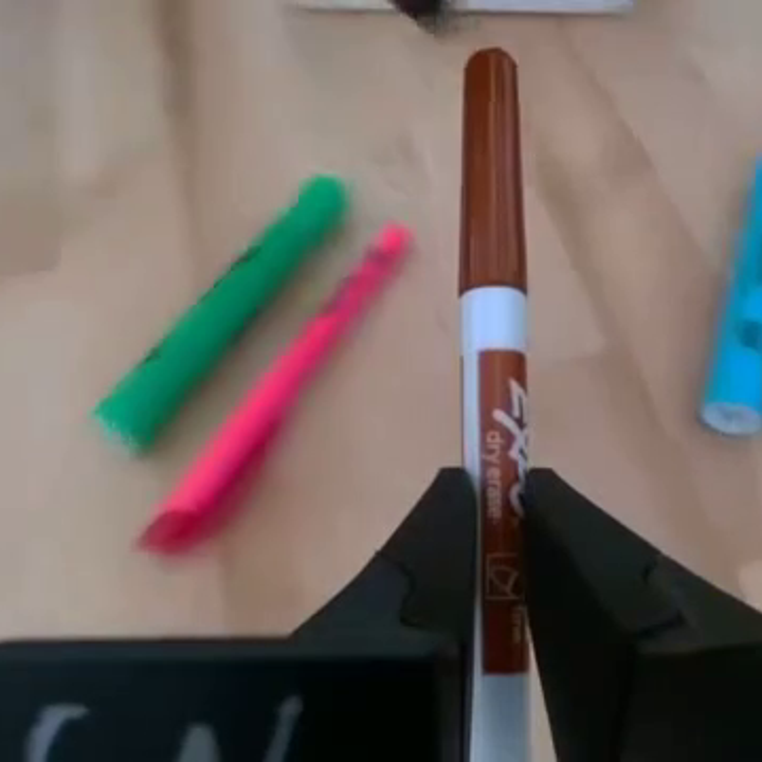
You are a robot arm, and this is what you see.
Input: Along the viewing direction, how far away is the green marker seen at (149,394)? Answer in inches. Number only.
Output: 8.0
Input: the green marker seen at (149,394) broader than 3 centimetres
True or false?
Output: false
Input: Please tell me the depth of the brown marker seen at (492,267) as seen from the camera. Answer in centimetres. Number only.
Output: 10.8
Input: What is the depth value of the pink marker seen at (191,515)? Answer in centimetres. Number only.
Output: 18.9
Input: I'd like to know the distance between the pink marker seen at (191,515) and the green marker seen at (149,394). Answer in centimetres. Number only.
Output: 4.0
